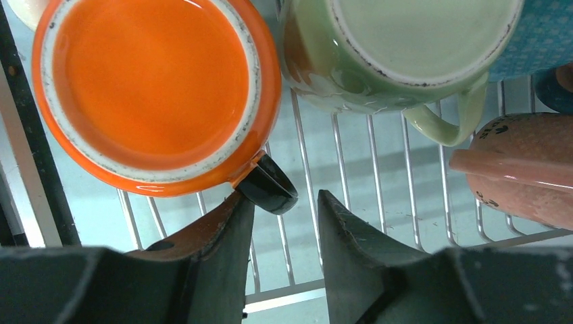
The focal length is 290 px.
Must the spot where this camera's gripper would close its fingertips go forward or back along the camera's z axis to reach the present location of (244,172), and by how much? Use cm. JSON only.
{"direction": "back", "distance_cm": 3.4}

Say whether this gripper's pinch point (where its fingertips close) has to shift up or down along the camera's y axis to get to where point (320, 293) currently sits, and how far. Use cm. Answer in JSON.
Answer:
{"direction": "down", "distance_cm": 6.3}

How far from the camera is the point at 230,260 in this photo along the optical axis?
0.319 feet

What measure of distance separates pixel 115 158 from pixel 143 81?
26 millimetres

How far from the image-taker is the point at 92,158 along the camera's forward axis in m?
0.09

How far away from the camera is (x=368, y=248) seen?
0.242 feet

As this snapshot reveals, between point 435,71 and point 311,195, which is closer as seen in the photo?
point 435,71

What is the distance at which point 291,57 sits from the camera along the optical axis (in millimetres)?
131

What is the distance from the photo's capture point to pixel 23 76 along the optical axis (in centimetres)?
20.8

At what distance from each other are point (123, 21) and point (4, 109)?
8.2 cm

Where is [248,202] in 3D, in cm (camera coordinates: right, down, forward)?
(-1.7, 1.7, 12.9)

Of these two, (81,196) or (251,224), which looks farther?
(81,196)

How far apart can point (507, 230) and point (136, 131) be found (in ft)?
1.01

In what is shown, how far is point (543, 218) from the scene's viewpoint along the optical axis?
0.527ft

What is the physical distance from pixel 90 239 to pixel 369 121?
24.0cm

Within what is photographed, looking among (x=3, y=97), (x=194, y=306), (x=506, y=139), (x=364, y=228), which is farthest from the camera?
(x=506, y=139)

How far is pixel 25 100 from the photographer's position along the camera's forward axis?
211mm

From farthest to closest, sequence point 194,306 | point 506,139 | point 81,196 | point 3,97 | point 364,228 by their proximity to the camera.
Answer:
point 81,196, point 506,139, point 3,97, point 364,228, point 194,306

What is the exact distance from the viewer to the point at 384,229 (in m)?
0.24

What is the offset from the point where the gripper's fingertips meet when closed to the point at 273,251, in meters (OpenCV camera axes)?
(-0.010, 0.056, 0.094)

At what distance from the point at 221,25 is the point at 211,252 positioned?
6.8 cm

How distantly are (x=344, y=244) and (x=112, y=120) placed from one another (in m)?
0.08

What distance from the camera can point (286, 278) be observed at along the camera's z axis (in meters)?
0.25

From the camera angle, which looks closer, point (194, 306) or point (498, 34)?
point (194, 306)

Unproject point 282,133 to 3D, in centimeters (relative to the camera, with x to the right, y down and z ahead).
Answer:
(-0.4, -2.3, 22.9)

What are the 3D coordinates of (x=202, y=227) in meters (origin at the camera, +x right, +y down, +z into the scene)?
(-0.028, 0.021, 0.093)

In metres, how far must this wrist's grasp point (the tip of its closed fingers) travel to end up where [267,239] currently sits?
0.10
